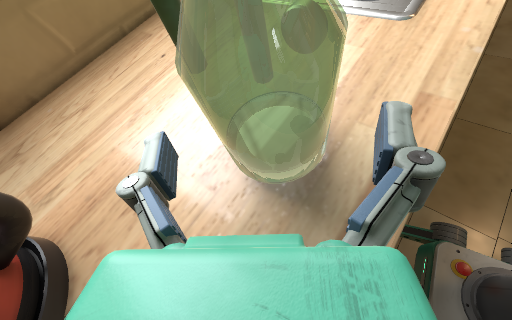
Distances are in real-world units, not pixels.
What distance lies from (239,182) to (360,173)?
126 millimetres

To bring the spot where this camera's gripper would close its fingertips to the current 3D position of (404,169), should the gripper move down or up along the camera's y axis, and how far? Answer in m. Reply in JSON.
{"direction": "down", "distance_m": 0.020}

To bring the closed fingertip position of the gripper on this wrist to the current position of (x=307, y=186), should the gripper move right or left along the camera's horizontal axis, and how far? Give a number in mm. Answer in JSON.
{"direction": "right", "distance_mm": 47}

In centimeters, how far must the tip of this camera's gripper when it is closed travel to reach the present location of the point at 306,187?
10.3

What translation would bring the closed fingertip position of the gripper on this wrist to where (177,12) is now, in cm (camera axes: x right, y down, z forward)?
(-6.8, -9.9, 3.2)

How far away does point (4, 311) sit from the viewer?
166 mm

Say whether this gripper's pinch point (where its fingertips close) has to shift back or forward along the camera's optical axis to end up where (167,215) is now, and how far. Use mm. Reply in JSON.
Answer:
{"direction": "back", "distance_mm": 47}

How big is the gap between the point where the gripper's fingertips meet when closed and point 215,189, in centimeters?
12.5

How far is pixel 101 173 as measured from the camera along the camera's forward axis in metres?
0.28

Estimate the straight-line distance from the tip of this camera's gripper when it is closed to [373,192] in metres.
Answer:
0.07

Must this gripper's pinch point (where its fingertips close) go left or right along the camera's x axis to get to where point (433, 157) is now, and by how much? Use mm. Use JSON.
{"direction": "right", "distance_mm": 57}

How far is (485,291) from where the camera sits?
18.67 inches

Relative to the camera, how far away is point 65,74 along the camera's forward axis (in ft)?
1.37

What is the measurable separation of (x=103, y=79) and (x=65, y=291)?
36.4 cm

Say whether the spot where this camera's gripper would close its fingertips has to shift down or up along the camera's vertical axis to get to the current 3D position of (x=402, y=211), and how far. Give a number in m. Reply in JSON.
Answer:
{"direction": "down", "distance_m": 0.034}

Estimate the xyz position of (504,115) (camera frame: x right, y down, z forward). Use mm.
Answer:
(1370, -245, 1106)

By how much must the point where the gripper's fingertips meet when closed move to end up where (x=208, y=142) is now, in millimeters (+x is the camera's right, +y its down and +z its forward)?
(-68, -6, 136)

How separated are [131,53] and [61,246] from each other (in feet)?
1.23

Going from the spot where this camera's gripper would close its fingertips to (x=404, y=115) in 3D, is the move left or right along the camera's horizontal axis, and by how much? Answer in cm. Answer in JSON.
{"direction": "right", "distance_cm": 6.4}

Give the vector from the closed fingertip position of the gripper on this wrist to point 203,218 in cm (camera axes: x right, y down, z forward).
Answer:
(-6.2, 7.9, 8.8)
